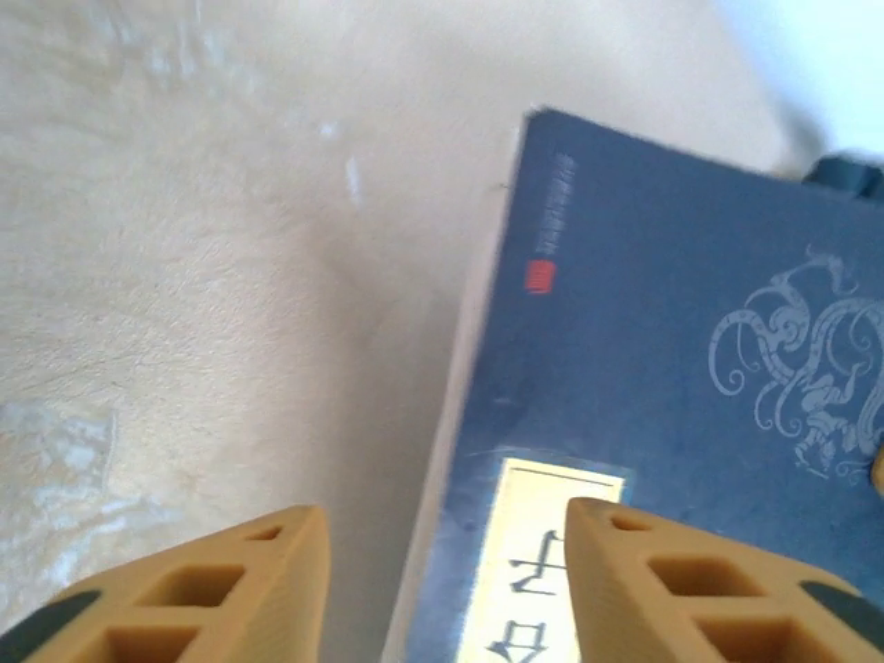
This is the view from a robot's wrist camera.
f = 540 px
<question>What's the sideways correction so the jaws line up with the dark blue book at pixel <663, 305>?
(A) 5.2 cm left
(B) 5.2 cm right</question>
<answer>B</answer>
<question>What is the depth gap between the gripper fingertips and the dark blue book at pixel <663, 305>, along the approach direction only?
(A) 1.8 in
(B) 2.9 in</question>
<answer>A</answer>
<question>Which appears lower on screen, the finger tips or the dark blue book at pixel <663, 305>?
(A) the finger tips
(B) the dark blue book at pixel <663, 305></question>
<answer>A</answer>
